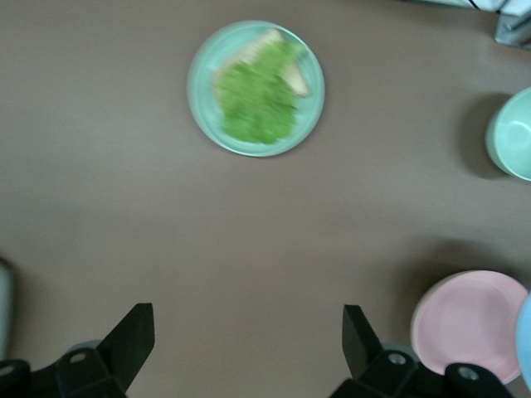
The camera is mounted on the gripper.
How far ahead of your fingertips is the blue plate at (226,41), counting only the way the gripper faces, in cm?
Answer:
The blue plate at (226,41): 34.7 cm.
Say whether the blue plate at (226,41) is left of the gripper.
Answer:
yes
To aim the TCP right at the blue plate at (226,41), is that up or down in the image?
Answer:
Up, in its own frame.
